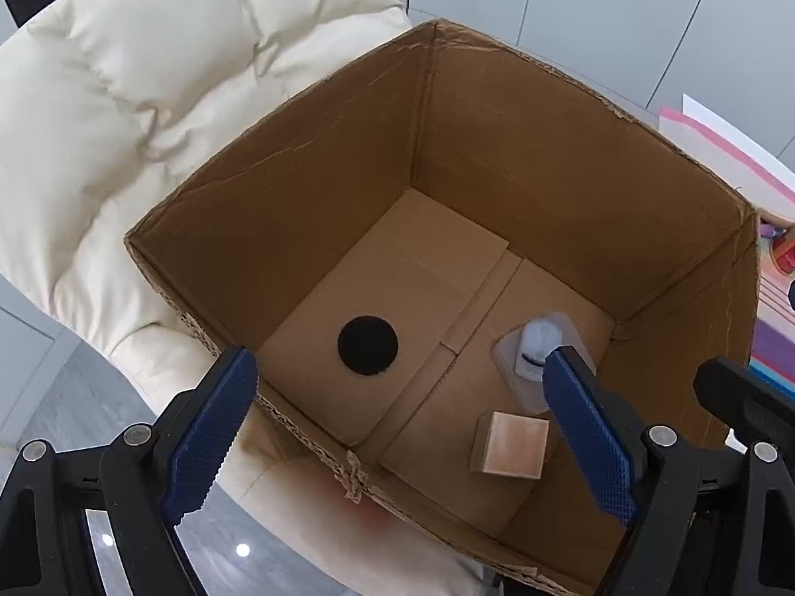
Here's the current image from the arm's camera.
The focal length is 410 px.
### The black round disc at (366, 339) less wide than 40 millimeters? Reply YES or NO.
NO

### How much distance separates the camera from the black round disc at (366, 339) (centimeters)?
35.6

